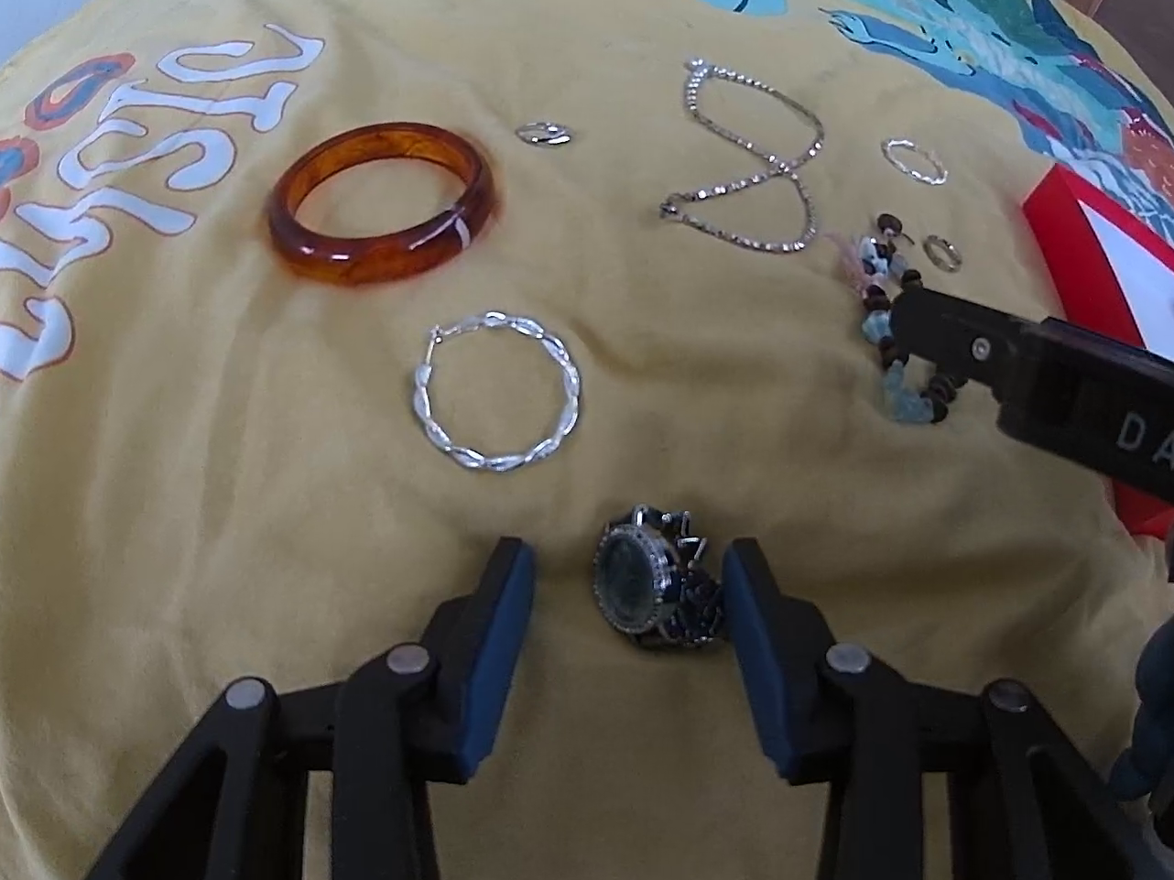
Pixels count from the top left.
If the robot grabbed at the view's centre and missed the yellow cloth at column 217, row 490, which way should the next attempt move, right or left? left
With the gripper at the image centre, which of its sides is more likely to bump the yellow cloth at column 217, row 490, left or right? left
